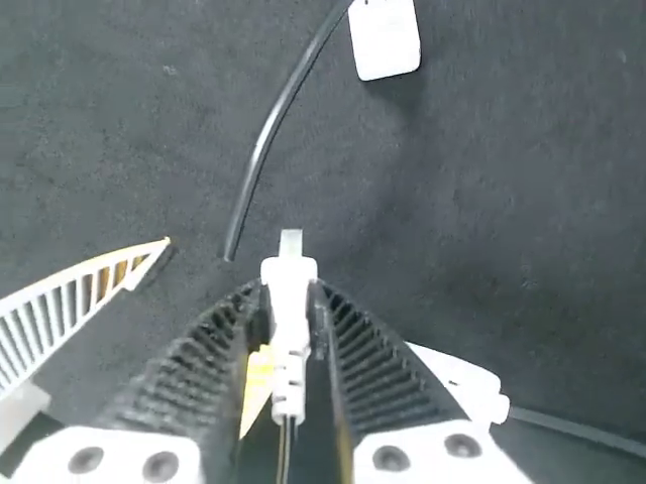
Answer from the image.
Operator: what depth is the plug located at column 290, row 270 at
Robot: 12.9 cm from the camera.
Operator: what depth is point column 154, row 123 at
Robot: 23.6 cm from the camera.
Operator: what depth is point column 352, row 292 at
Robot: 21.1 cm from the camera.
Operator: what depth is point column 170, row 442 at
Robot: 7.4 cm from the camera.
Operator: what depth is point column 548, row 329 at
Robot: 19.7 cm from the camera.
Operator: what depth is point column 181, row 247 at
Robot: 22.6 cm from the camera.
